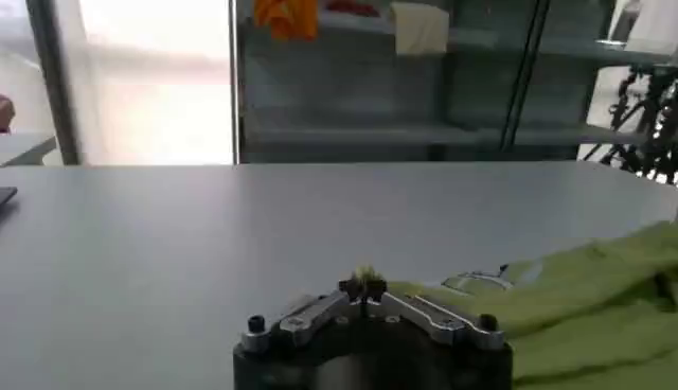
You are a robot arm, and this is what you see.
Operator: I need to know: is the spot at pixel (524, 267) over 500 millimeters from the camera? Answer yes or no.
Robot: No
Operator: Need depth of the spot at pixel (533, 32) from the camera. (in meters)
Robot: 1.137 meters
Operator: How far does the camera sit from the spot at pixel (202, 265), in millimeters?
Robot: 323 millimeters
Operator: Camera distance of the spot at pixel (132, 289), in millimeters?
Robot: 284 millimeters
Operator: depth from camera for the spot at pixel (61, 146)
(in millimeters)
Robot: 1478 millimeters
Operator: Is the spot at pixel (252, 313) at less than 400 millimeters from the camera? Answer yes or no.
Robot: Yes
